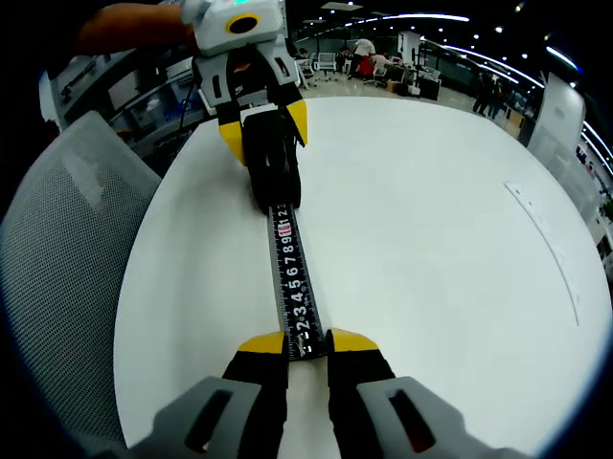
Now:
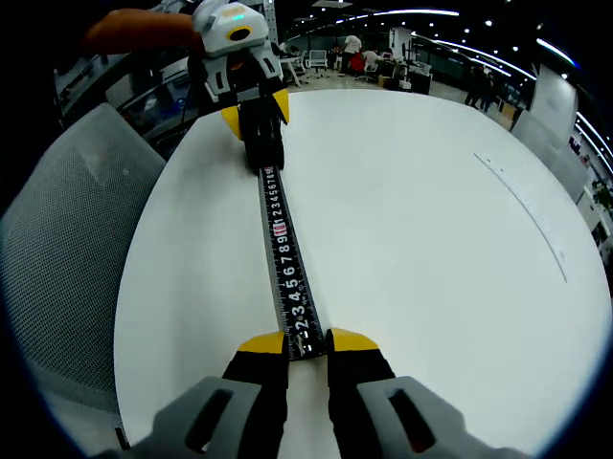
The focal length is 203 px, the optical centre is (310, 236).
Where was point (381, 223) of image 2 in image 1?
[419, 293]
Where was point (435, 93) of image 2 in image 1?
[443, 99]
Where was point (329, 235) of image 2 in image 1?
[359, 313]
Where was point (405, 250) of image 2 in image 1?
[443, 327]
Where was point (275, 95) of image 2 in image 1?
[290, 107]
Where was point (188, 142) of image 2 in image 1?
[185, 154]
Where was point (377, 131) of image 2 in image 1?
[405, 154]
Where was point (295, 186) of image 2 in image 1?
[315, 236]
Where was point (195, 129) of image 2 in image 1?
[195, 140]
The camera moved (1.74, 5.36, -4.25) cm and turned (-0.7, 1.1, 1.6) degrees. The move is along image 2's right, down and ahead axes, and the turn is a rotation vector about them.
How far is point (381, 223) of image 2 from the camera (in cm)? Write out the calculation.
Same point in image 1: (419, 293)
Lens distortion: too large to triangulate
Depth ≈ 18.4 cm
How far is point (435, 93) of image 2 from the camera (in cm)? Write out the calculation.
Same point in image 1: (443, 99)
Lens distortion: too large to triangulate
Depth ≈ 307.4 cm
